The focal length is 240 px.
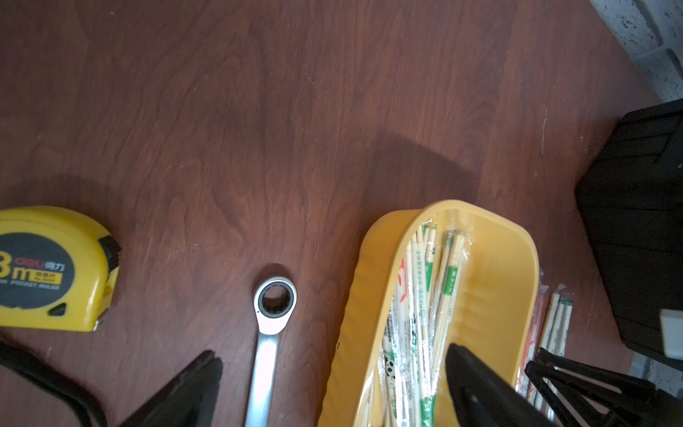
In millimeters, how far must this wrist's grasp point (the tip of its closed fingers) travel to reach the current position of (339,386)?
114

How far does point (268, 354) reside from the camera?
181 millimetres

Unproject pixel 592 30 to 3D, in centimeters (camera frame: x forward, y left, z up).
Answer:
(33.1, -35.5, 24.2)

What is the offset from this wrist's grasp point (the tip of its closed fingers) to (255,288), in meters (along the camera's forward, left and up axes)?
(0.079, 0.060, 0.001)

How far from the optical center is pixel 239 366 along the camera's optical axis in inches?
6.99

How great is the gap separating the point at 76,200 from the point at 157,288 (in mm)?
64

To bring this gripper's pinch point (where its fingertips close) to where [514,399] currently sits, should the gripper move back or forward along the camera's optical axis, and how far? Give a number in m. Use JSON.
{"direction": "back", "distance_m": 0.031}

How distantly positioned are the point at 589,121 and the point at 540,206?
0.515 ft

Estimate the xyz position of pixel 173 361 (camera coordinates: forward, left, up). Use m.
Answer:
(0.160, 0.110, -0.091)

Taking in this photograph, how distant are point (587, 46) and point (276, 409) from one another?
1.820ft

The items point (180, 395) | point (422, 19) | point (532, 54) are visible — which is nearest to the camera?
point (180, 395)

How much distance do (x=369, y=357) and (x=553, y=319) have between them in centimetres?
35.5

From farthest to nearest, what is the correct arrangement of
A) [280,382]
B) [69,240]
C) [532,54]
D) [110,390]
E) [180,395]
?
[532,54], [280,382], [110,390], [69,240], [180,395]

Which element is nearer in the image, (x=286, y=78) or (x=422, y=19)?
(x=286, y=78)

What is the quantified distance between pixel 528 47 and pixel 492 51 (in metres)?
0.064

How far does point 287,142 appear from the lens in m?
0.179

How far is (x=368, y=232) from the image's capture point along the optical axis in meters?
0.201

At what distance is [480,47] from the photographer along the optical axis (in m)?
0.250

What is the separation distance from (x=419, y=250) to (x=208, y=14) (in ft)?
0.762

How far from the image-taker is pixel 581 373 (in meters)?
0.237

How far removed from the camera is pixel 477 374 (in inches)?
2.93

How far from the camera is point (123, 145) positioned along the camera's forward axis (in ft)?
0.460

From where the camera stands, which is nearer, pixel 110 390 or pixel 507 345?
pixel 110 390

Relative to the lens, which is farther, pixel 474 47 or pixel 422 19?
pixel 474 47

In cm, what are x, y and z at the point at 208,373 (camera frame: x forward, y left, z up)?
(8.4, 4.6, -5.2)

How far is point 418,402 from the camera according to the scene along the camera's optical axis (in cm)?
23.9

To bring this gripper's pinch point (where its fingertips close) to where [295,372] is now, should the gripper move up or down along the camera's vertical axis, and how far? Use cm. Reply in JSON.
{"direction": "down", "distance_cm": 6.9}
